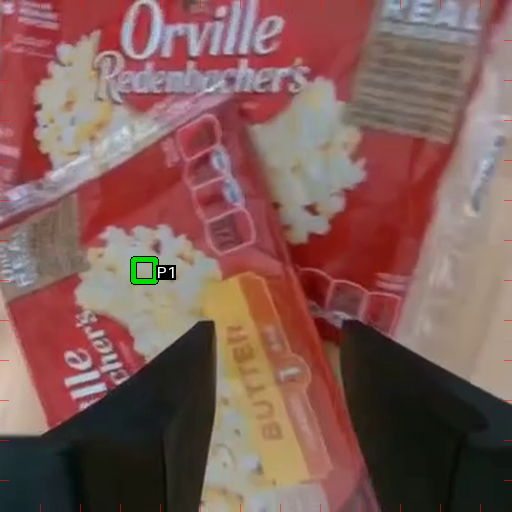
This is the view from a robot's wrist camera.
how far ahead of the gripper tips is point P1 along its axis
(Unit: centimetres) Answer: 3.6 cm
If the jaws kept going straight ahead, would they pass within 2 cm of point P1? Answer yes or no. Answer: No
